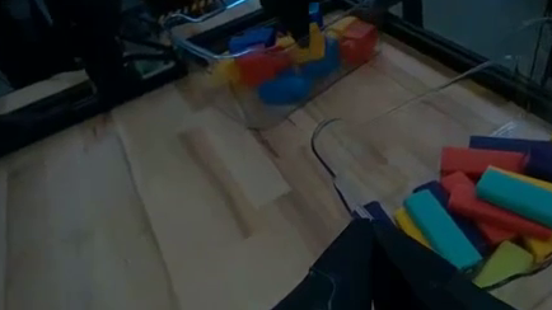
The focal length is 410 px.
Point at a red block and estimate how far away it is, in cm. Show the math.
Pixel: (466, 160)
Edges: (442, 160), (522, 167)
Span in the image = √((522 - 442)² + (167 - 160)²) = 80 px
Actual span ≈ 6.6 cm
Depth = focal length · actual span / span in the image = 410 · 6.6 / 80 = 33.8 cm
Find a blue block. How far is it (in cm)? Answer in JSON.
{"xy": [429, 215], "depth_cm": 32.0}
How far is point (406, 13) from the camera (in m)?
0.633
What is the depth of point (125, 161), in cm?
48.8
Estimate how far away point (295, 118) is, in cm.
49.4
